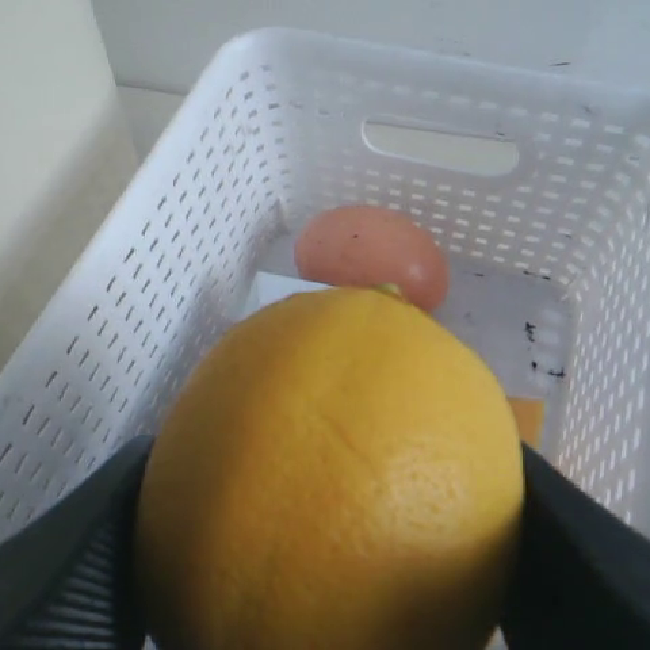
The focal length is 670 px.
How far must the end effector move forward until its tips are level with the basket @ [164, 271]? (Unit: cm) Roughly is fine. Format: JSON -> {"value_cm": 10}
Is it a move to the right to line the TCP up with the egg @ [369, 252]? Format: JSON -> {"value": true}
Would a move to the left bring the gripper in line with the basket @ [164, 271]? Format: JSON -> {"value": true}
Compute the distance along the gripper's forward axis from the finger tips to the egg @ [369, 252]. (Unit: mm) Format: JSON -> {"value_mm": 119}
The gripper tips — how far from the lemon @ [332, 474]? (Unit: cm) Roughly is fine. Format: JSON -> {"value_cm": 5}
